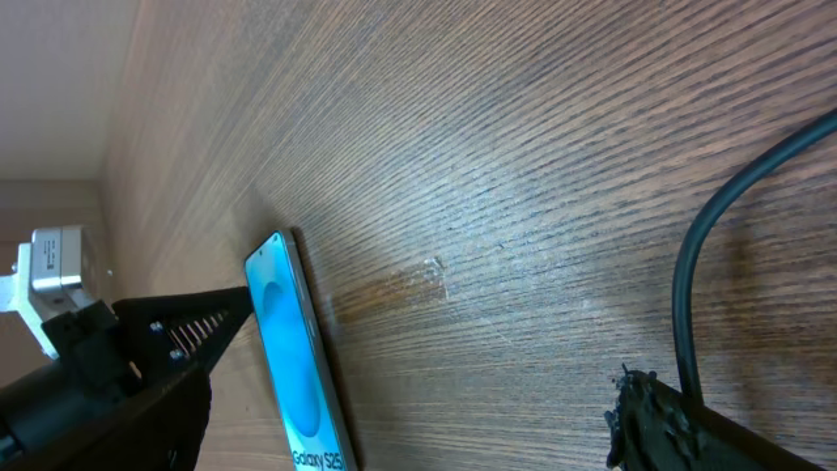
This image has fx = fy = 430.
Align with the phone: left or right?
A. right B. left
Answer: B.
What is the forward (approach-axis) distance from the jaw tips to the phone?
A. 0.04 metres B. 0.12 metres C. 0.02 metres D. 0.07 metres
Answer: B.
